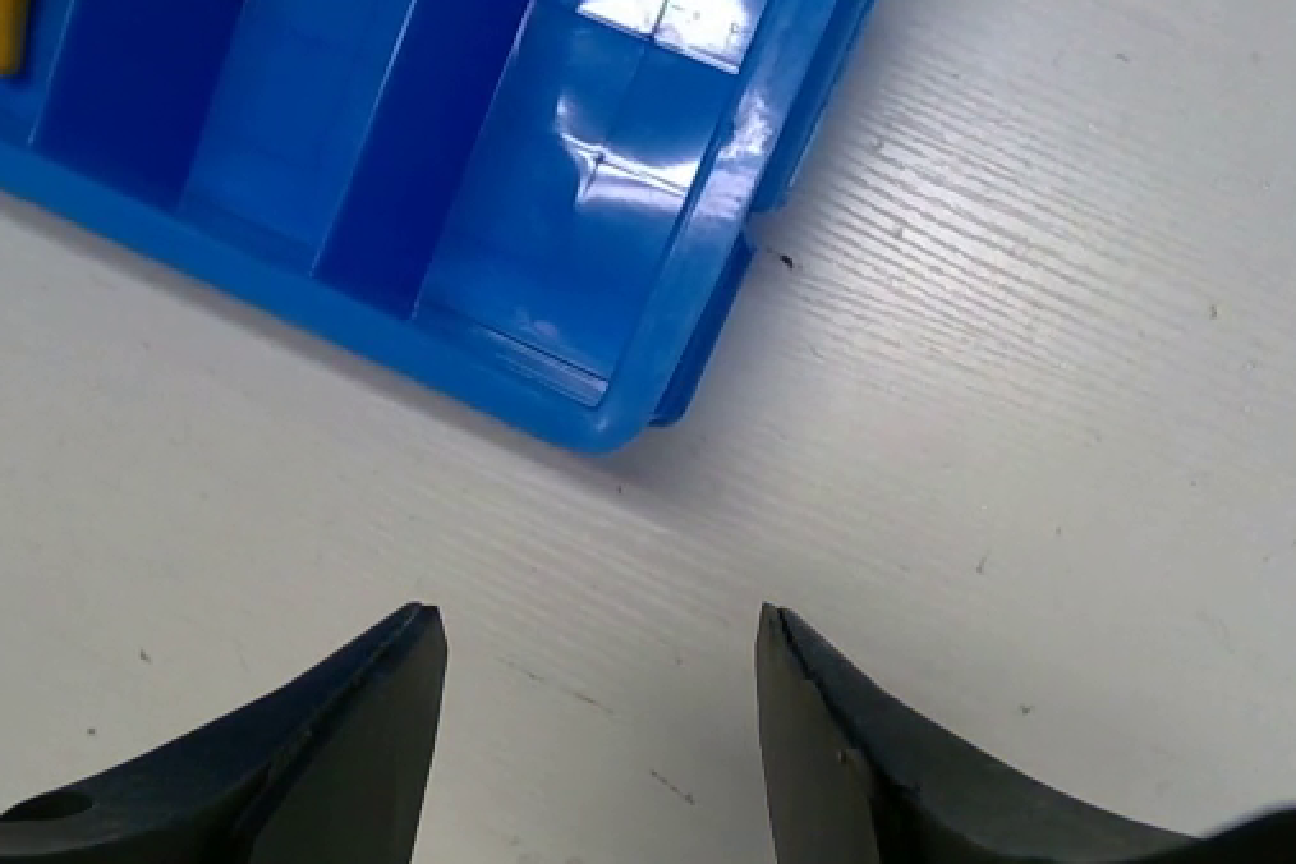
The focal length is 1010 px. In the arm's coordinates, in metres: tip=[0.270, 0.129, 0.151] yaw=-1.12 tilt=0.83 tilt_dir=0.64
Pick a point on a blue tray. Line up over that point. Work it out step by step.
Blue tray: at (471, 131)
Spot straight below the gripper: (719, 540)
Gap right in the picture ≈ -0.069 m
Gap up in the picture ≈ 0.114 m
Picture right, in the arm's axes = (cos(yaw), sin(yaw)) = (cos(-1.12), sin(-1.12)) = (0.436, -0.900)
Picture up, in the arm's axes = (-sin(yaw), cos(yaw)) = (0.900, 0.436)
Move = gap right × picture right + gap up × picture up = -0.069 × (0.436, -0.900) + 0.114 × (0.900, 0.436) = (0.073, 0.112) m
Target = tip + move = (0.270, 0.129) + (0.073, 0.112) = (0.343, 0.241) m
Length of the move = √(0.073² + 0.112²) = 0.134 m
Already lined up (within 0.02 m)? 0.134 ≥ 0.02, so no
